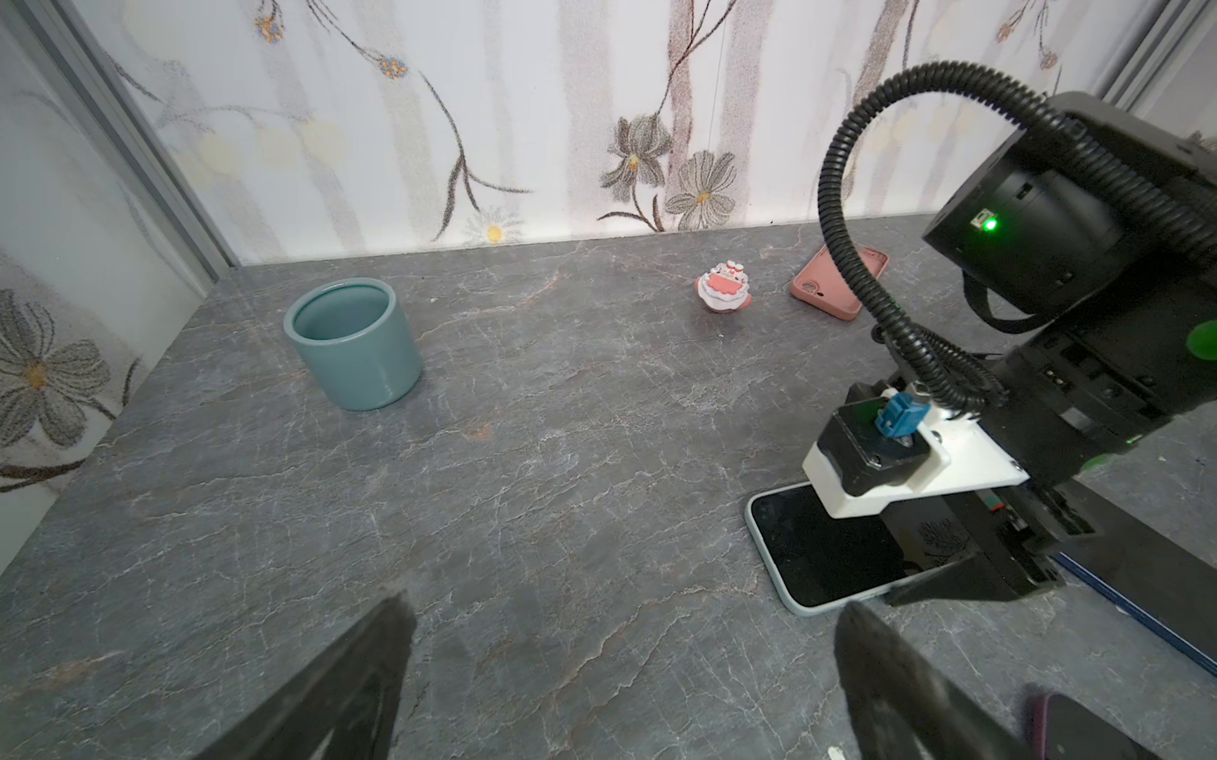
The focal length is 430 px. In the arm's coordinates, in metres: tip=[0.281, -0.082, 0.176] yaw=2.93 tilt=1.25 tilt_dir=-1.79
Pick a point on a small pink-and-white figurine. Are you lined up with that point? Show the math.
Small pink-and-white figurine: pixel (723, 285)
Spot straight below the gripper: (604, 739)
Offset right in the image ≈ 0.111 m
Offset up in the image ≈ 0.330 m
Image right, in the arm's axes = (cos(yaw), sin(yaw)) = (cos(2.93), sin(2.93)) = (-0.978, 0.210)
Image up, in the arm's axes = (-sin(yaw), cos(yaw)) = (-0.210, -0.978)
Move = offset right · image right + offset up · image up = 0.111 · (-0.978, 0.210) + 0.330 · (-0.210, -0.978) = (-0.178, -0.299) m
Target = tip + move = (0.281, -0.082) + (-0.178, -0.299) = (0.103, -0.381) m
Distance to move = √((-0.178)² + (-0.299)²) = 0.348 m
Lined up (within 0.02 m)? 0.348 ≥ 0.02, so no
